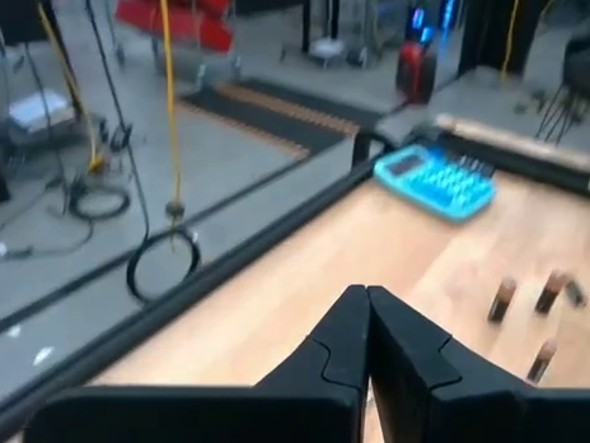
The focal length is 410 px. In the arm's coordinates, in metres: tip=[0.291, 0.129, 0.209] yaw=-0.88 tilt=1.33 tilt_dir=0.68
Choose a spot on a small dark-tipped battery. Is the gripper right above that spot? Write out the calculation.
Small dark-tipped battery: at (506, 290)
Where the gripper would land: below the image
Offset right in the image ≈ 0.157 m
Offset up in the image ≈ 0.207 m
Image right, in the arm's axes = (cos(yaw), sin(yaw)) = (cos(-0.88), sin(-0.88)) = (0.637, -0.771)
Image up, in the arm's axes = (-sin(yaw), cos(yaw)) = (0.771, 0.637)
Move = offset right × image right + offset up × image up = 0.157 × (0.637, -0.771) + 0.207 × (0.771, 0.637) = (0.260, 0.011) m
Goal = tip + move = (0.291, 0.129) + (0.260, 0.011) = (0.551, 0.140) m
Length of the move = √(0.260² + 0.011²) = 0.260 m
Lined up (within 0.02 m)? 0.260 ≥ 0.02, so no
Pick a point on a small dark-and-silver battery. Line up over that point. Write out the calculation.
Small dark-and-silver battery: at (557, 279)
Where the gripper would land: below the image
Offset right in the image ≈ 0.213 m
Offset up in the image ≈ 0.225 m
Image right, in the arm's axes = (cos(yaw), sin(yaw)) = (cos(-0.88), sin(-0.88)) = (0.637, -0.771)
Image up, in the arm's axes = (-sin(yaw), cos(yaw)) = (0.771, 0.637)
Move = offset right × image right + offset up × image up = 0.213 × (0.637, -0.771) + 0.225 × (0.771, 0.637) = (0.309, -0.021) m
Goal = tip + move = (0.291, 0.129) + (0.309, -0.021) = (0.600, 0.108) m
Length of the move = √(0.309² + (-0.021)²) = 0.310 m
Lined up before the move (within 0.02 m)? 0.310 ≥ 0.02, so no
